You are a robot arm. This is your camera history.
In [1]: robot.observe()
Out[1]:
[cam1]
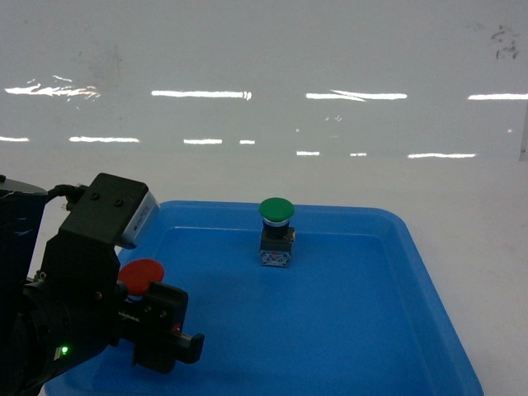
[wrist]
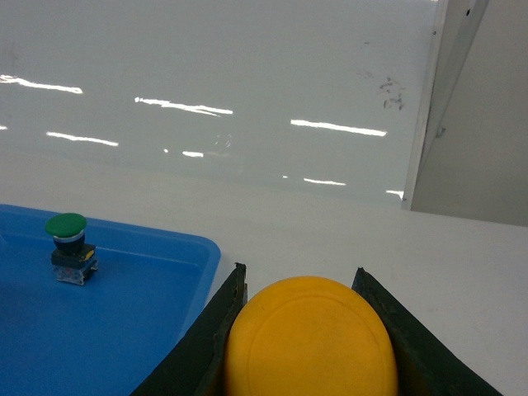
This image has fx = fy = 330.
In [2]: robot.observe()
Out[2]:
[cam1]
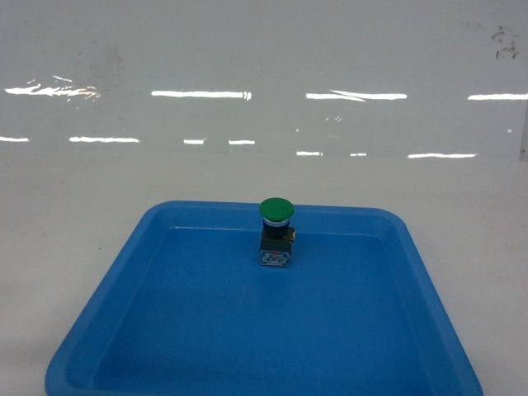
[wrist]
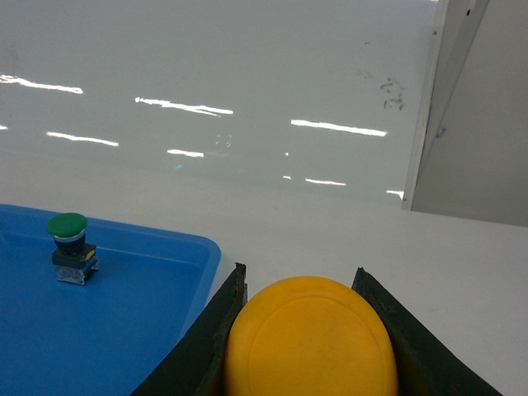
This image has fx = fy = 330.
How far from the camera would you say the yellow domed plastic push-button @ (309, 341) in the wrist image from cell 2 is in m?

0.07 metres

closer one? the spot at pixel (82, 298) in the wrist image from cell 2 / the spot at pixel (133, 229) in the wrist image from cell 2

the spot at pixel (82, 298) in the wrist image from cell 2

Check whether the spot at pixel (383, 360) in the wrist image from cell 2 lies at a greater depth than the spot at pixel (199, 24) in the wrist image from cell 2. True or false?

false

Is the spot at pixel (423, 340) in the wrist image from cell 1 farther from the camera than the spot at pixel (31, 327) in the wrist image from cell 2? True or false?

false

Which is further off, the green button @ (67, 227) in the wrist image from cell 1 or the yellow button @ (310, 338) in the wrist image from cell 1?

the green button

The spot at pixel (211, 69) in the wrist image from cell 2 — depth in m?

0.61 metres

